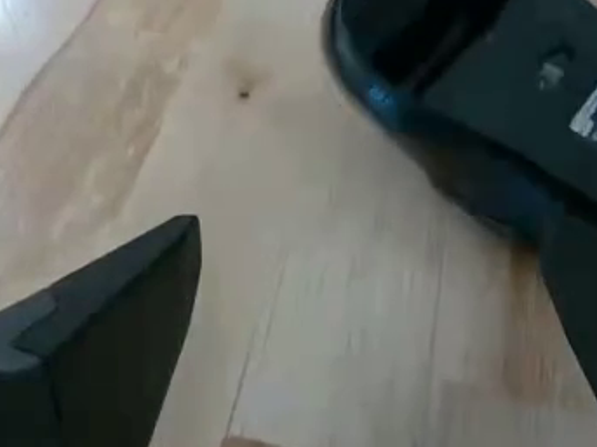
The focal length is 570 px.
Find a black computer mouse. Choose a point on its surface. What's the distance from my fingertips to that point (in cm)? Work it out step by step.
Where the fingertips would meet: pixel (369, 243), depth ~ 11.0 cm
Black computer mouse: pixel (533, 87), depth ~ 12.9 cm
Ahead = object depth - fingertip depth = 12.9 - 11.0 = 1.9 cm
Right of the fingertips ~ 3.9 cm
Down from the fingertips ~ -3.2 cm
Total distance = sqrt(ahead**2 + right**2 + down**2) = sqrt(1.9**2 + 3.9**2 + (-3.2)**2) = 5.4 cm
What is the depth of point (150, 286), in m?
0.083
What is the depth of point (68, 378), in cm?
6.2
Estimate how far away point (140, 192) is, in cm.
15.3
